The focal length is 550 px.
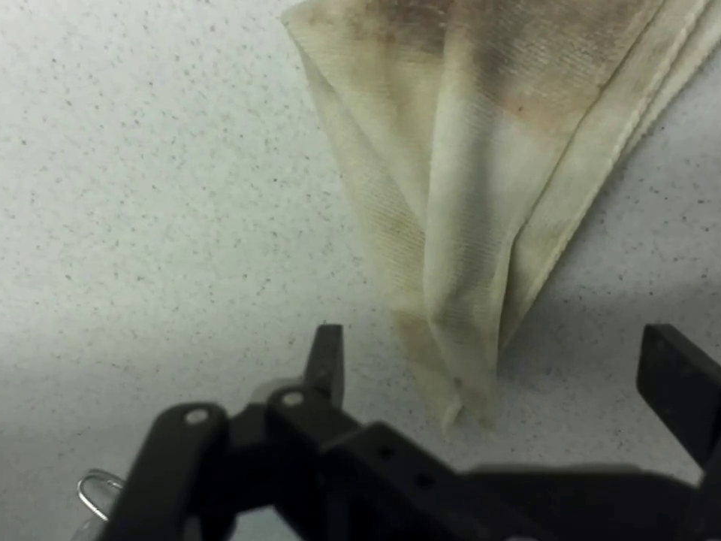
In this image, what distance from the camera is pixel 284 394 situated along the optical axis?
0.116 meters

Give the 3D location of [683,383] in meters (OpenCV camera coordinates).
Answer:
(0.080, 0.028, 0.133)

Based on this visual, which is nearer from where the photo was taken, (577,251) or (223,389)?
(577,251)

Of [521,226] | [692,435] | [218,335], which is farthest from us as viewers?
[218,335]

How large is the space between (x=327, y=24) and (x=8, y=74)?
0.498 ft

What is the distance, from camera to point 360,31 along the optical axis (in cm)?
21.8

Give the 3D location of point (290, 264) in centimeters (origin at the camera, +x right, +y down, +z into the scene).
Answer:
(-3.4, -0.3, 27.0)

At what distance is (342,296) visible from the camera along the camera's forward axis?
0.271 metres

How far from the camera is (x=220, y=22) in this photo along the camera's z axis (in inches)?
9.07

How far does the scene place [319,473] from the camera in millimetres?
99

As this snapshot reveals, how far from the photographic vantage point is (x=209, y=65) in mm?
239

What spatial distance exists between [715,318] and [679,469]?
3.50 inches

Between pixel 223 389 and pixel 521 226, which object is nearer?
pixel 521 226

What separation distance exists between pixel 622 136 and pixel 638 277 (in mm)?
65

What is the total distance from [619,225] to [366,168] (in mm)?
111

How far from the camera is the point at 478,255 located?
0.237 m

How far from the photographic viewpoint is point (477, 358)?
0.253m

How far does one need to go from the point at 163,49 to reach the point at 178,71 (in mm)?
10

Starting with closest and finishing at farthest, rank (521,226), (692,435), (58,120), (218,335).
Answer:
1. (692,435)
2. (521,226)
3. (58,120)
4. (218,335)

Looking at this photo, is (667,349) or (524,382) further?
(524,382)

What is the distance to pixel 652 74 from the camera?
7.97 inches

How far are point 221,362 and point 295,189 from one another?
0.363 ft

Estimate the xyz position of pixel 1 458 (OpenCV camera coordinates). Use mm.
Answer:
(-238, 125, 376)
